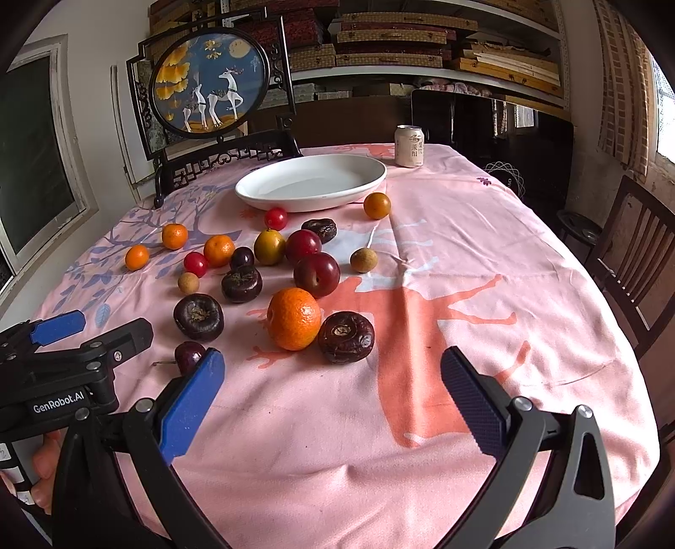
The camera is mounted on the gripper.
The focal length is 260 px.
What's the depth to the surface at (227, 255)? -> roughly 280 mm
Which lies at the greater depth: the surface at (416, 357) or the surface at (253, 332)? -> the surface at (253, 332)
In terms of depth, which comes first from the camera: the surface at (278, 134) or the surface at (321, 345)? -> the surface at (321, 345)
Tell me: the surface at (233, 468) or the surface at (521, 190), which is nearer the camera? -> the surface at (233, 468)
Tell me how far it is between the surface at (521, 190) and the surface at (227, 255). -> roughly 1412 mm
